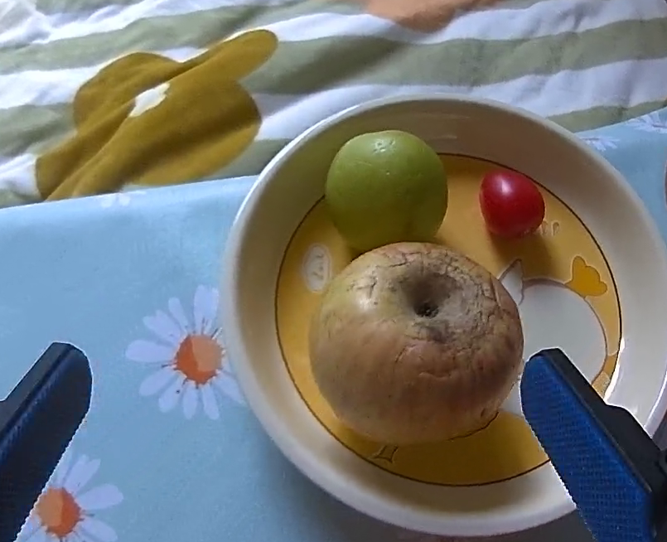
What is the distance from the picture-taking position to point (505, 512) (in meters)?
0.159

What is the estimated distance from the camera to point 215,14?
0.593m

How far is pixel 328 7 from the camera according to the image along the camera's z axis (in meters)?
0.593

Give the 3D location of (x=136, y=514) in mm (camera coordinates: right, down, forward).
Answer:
(-78, 102, 182)

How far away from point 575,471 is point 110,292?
208 mm

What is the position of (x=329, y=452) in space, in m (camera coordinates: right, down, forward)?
(-0.001, 0.066, 0.176)

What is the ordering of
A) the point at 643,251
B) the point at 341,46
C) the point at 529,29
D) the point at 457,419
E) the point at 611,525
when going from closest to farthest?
1. the point at 611,525
2. the point at 457,419
3. the point at 643,251
4. the point at 341,46
5. the point at 529,29

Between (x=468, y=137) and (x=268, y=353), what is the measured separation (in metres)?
0.148

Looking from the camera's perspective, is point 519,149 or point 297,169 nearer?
point 297,169

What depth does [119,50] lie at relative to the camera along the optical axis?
56.7 centimetres

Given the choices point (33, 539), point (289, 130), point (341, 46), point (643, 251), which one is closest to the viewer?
point (33, 539)

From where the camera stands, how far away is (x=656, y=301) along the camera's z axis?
200mm

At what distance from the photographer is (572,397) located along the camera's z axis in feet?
0.306

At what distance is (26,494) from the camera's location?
0.247ft

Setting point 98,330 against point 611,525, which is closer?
point 611,525

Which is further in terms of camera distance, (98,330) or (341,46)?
(341,46)

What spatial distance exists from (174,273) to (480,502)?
16.6 centimetres

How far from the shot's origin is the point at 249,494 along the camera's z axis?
19.0 cm

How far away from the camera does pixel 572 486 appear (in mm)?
89

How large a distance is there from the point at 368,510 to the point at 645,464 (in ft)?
0.345

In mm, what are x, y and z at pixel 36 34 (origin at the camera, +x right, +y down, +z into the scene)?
(-429, -328, 585)

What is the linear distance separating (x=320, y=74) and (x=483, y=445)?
1.457 ft

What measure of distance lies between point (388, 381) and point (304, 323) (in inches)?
2.97
